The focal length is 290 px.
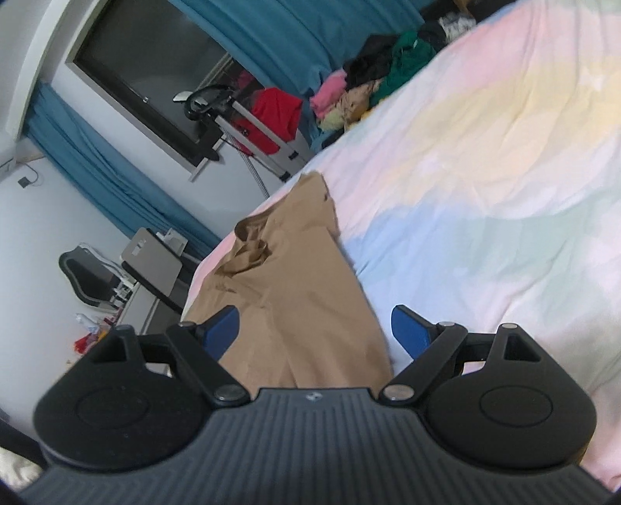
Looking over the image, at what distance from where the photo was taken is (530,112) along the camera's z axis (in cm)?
25.6

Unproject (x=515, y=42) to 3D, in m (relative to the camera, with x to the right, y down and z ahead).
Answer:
(0.362, -0.360, 0.328)

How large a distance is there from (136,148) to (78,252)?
80.6cm

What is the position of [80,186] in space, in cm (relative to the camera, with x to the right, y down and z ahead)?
(-179.0, -41.8, 162.0)

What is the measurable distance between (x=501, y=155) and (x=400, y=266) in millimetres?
173

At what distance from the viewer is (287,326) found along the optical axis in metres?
0.329

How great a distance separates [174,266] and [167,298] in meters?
0.240

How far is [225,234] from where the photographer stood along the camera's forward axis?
2.013 meters

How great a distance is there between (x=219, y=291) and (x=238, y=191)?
137.5 centimetres

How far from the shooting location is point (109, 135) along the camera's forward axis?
5.055ft

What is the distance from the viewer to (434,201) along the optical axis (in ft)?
1.019

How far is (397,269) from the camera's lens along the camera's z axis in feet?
0.960

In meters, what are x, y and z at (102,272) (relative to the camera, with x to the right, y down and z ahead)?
(-1.403, 0.201, 1.515)

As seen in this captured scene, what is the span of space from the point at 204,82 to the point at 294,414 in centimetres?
197.0

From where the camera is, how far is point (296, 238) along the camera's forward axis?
0.439 meters

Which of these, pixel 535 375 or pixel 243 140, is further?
pixel 243 140

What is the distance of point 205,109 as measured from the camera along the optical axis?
3.240 ft

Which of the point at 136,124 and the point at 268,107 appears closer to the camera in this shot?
the point at 268,107

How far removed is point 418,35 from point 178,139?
5.223 ft

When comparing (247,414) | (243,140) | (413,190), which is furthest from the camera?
(243,140)

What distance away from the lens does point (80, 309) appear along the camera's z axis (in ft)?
4.102

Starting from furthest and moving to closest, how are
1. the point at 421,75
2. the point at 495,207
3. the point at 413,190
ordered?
the point at 421,75
the point at 413,190
the point at 495,207

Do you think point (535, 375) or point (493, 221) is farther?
point (493, 221)
